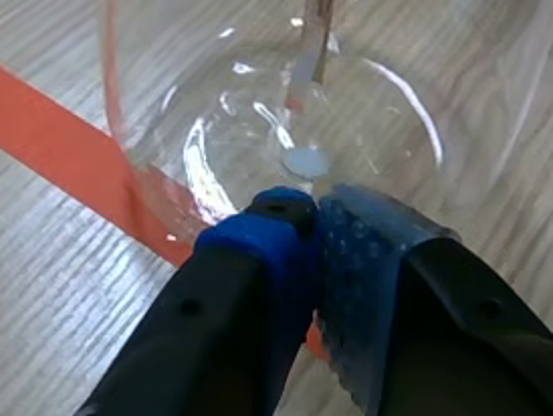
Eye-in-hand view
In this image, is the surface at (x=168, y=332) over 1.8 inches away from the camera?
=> Yes
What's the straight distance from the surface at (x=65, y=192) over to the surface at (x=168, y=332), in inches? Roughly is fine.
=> 4 inches
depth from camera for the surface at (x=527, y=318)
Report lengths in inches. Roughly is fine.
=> 4 inches
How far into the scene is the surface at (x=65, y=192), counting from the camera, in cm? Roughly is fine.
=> 20 centimeters
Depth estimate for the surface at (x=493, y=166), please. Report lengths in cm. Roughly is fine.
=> 21 centimeters
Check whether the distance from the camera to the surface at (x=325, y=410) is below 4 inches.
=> No
